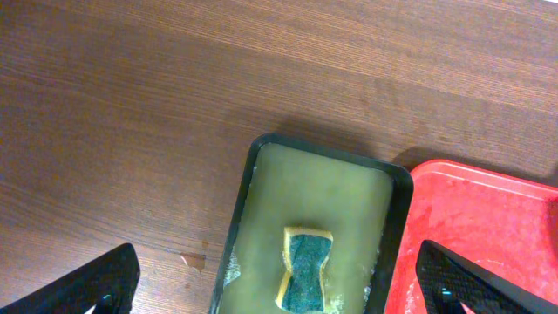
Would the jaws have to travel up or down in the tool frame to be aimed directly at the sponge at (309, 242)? Down.
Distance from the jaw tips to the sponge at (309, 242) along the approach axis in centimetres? 17.3 cm.
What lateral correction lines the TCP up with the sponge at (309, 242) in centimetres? 3.3 cm right.
